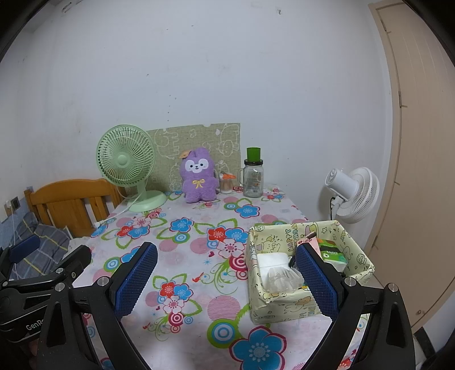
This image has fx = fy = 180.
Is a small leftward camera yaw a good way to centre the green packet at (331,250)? No.
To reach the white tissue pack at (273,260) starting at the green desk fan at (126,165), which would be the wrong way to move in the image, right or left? Left.
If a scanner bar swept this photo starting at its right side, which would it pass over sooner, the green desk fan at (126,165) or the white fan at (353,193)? The white fan.
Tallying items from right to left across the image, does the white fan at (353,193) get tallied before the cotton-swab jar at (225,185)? Yes.
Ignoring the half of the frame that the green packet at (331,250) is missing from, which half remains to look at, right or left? Right.
